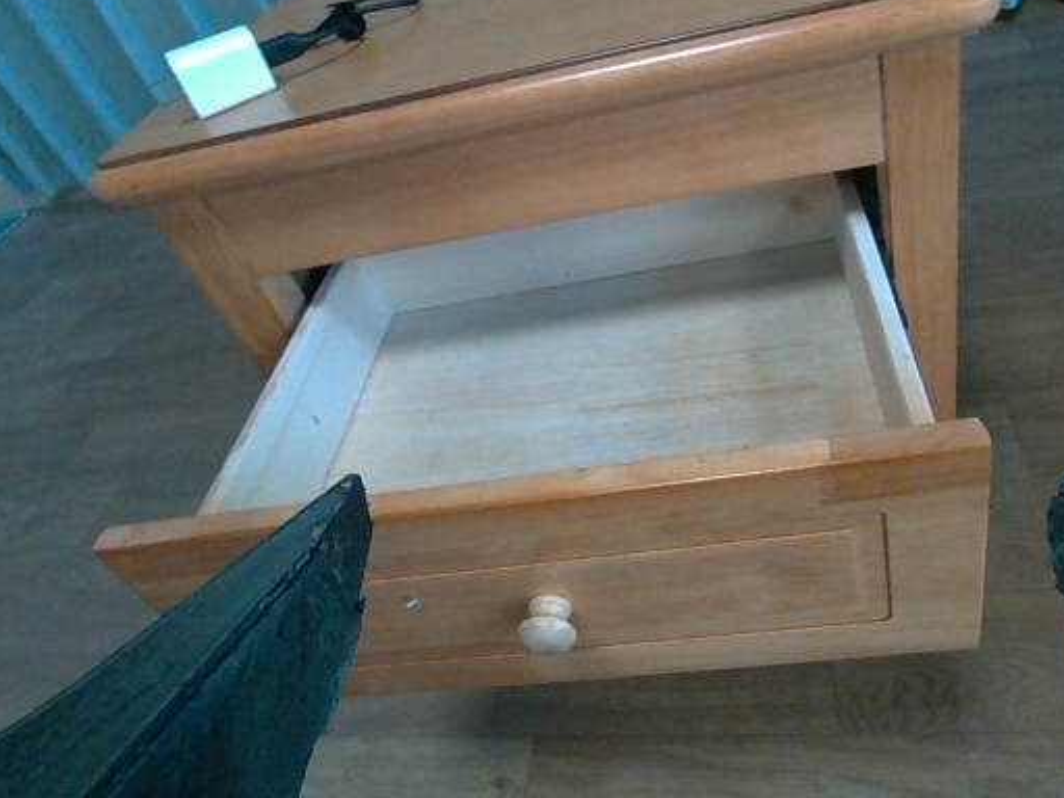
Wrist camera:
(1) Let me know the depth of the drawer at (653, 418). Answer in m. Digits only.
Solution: 0.48
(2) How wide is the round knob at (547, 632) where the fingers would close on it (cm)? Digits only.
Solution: 2
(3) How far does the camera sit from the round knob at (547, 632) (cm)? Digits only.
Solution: 34
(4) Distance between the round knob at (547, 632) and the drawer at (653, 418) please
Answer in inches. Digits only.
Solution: 6
